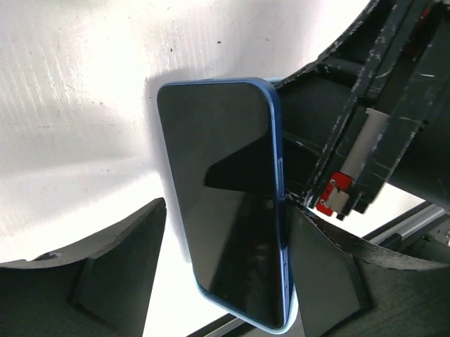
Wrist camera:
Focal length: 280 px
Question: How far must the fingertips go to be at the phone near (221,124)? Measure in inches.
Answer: 1.7

